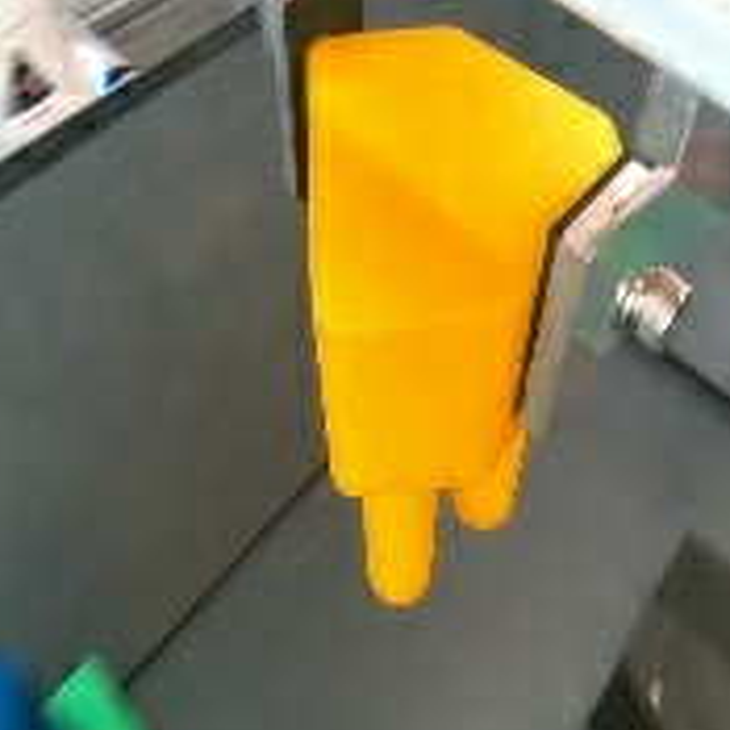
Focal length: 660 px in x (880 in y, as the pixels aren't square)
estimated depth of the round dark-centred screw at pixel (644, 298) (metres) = 0.106
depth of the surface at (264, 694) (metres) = 0.383
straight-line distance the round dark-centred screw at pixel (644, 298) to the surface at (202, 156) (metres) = 0.352
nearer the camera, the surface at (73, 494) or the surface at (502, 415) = surface at (502, 415)
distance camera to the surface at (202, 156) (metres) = 0.414
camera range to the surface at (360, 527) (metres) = 0.438
